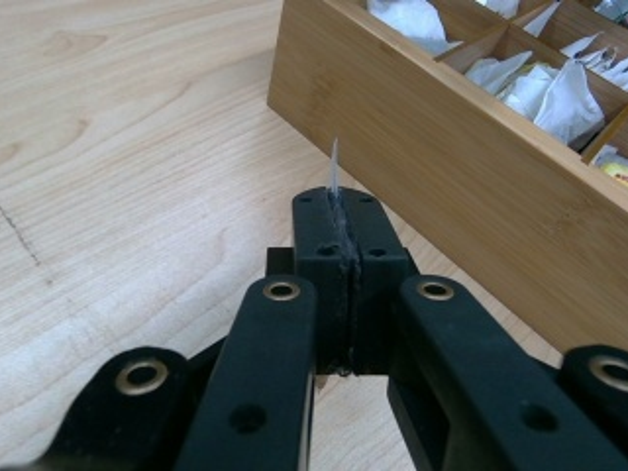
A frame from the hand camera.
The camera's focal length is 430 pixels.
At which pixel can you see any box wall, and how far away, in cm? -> <475, 185>, 18.3 centimetres
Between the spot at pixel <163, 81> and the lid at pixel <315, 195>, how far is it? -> I can't tell, because I don't see any lid.
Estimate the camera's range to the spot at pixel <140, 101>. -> ~23.2 centimetres
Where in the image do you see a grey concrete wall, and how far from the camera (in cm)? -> I can't spot any grey concrete wall.
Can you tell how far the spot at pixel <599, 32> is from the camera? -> ~24.5 centimetres
